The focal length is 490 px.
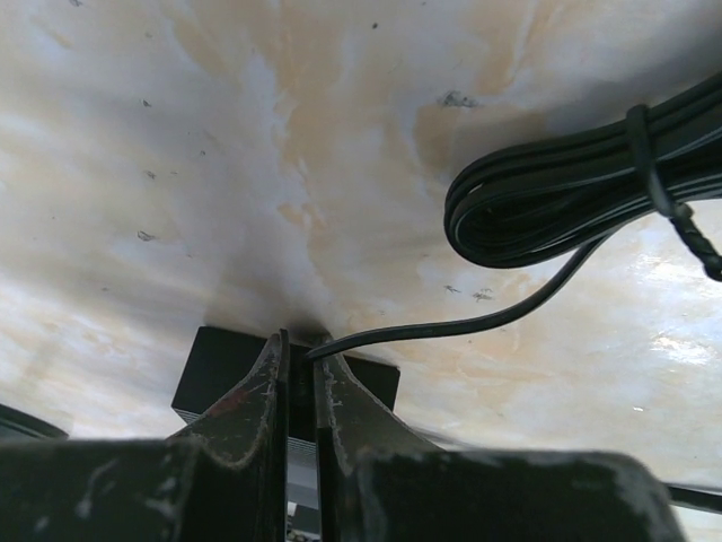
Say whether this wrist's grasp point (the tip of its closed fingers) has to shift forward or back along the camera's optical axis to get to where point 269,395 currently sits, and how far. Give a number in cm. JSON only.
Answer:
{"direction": "back", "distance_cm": 5.6}

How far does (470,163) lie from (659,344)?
0.226 feet

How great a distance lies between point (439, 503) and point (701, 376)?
0.389ft

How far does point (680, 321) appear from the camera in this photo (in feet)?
0.350

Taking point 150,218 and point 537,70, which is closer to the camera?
point 537,70

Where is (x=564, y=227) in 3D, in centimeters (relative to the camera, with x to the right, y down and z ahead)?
(3.0, -0.6, 7.6)

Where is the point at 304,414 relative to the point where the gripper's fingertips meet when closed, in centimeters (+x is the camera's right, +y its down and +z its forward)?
(0.2, 1.7, -2.0)

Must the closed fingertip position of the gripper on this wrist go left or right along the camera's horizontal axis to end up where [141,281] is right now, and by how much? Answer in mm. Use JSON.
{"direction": "left", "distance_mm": 49}

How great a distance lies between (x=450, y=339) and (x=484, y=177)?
63 millimetres

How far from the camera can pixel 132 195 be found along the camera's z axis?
0.350ft

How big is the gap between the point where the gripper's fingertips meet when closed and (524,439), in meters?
0.094

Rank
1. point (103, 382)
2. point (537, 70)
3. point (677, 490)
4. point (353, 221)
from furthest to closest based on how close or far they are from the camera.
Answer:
point (103, 382)
point (677, 490)
point (353, 221)
point (537, 70)

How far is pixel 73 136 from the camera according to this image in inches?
3.69

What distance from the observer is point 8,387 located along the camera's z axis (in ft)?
1.037

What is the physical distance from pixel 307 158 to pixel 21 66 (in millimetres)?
53

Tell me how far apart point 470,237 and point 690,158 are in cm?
3.1

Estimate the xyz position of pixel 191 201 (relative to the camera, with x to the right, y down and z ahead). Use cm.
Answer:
(-3.7, -1.5, 10.4)

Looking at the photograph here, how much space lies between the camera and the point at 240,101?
8.0 cm

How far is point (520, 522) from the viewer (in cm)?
3.2

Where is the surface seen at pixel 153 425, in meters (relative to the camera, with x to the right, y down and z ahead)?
(-0.136, 0.101, 0.306)

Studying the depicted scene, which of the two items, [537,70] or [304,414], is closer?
[537,70]

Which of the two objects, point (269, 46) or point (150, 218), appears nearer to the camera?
point (269, 46)

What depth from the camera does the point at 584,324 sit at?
0.376 feet

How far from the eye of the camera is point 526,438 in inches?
7.19

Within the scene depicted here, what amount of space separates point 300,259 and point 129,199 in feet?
0.137

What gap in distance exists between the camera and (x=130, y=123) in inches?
3.47

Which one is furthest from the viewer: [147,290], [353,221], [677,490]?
[677,490]
